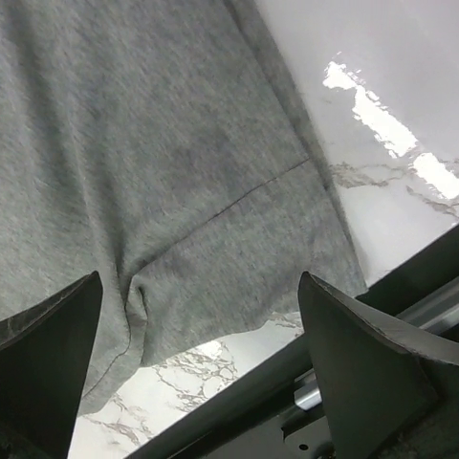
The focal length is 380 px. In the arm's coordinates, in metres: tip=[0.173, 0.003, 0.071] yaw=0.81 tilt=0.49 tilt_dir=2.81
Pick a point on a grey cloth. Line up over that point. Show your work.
Grey cloth: pixel (121, 139)
Going straight down, the gripper lands at: (224, 223)
Gap right in the image ≈ -0.054 m
Gap up in the image ≈ 0.044 m
Image right, in the arm's axes = (cos(yaw), sin(yaw)) = (cos(0.81), sin(0.81)) = (0.689, 0.724)
Image up, in the arm's axes = (-sin(yaw), cos(yaw)) = (-0.724, 0.689)
Move = gap right × image right + gap up × image up = -0.054 × (0.689, 0.724) + 0.044 × (-0.724, 0.689) = (-0.069, -0.009) m
Target = tip + move = (0.173, 0.003) + (-0.069, -0.009) = (0.104, -0.006) m
Distance to move = √((-0.069)² + (-0.009)²) = 0.070 m
Lined up before moving (within 0.02 m)? 0.070 ≥ 0.02, so no
